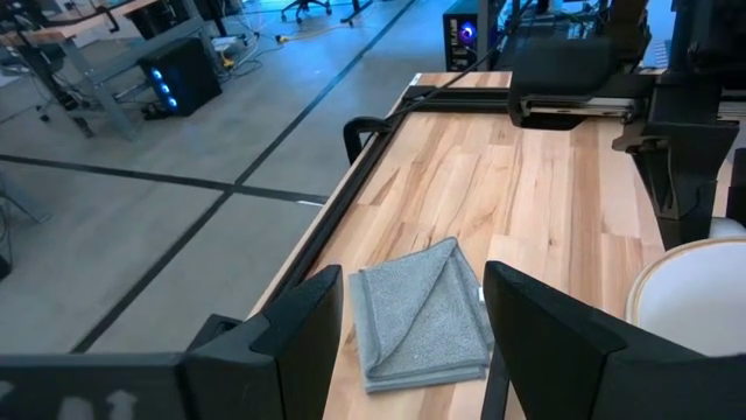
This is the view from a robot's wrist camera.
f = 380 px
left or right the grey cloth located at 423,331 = right
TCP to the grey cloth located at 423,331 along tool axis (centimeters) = 25.0
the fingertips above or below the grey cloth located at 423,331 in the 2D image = above
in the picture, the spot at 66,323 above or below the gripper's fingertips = below
